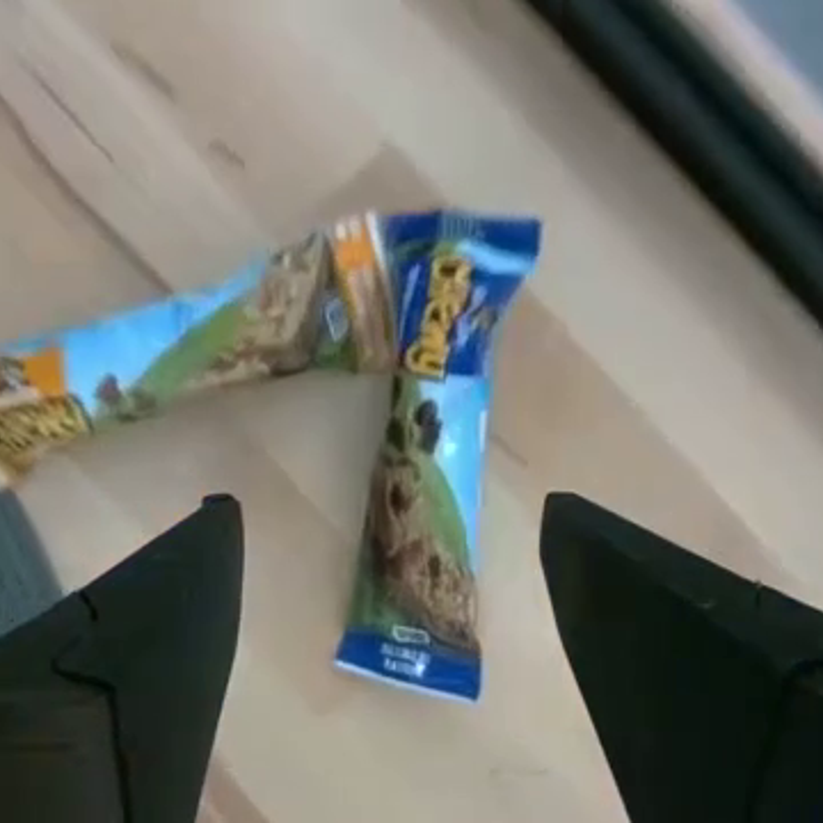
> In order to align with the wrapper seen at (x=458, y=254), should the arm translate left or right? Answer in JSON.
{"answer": "right"}
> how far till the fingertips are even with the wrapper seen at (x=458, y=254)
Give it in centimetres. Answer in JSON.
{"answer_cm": 9.7}
